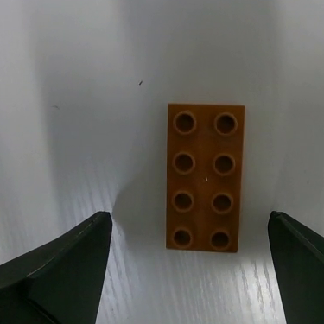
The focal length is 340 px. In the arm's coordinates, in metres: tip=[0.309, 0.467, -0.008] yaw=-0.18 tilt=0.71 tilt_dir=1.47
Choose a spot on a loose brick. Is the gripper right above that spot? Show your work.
Loose brick: at (205, 158)
Spot straight below the gripper: (189, 220)
Offset right in the image ≈ 0.007 m
Offset up in the image ≈ 0.028 m
Image right, in the arm's axes = (cos(yaw), sin(yaw)) = (cos(-0.18), sin(-0.18)) = (0.984, -0.179)
Image up, in the arm's axes = (-sin(yaw), cos(yaw)) = (0.179, 0.984)
Move = offset right × image right + offset up × image up = 0.007 × (0.984, -0.179) + 0.028 × (0.179, 0.984) = (0.012, 0.026) m
Goal = tip + move = (0.309, 0.467) + (0.012, 0.026) = (0.321, 0.493) m
Distance to move = √(0.012² + 0.026²) = 0.029 m
Lined up (within 0.02 m)? 0.029 ≥ 0.02, so no
